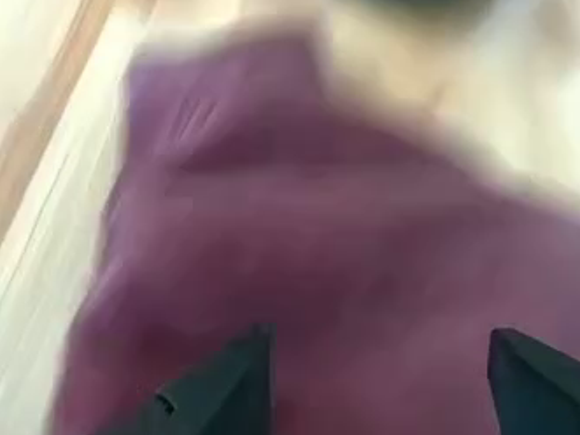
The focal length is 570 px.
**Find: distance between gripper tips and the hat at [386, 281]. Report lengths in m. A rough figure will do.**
Around 0.07 metres.

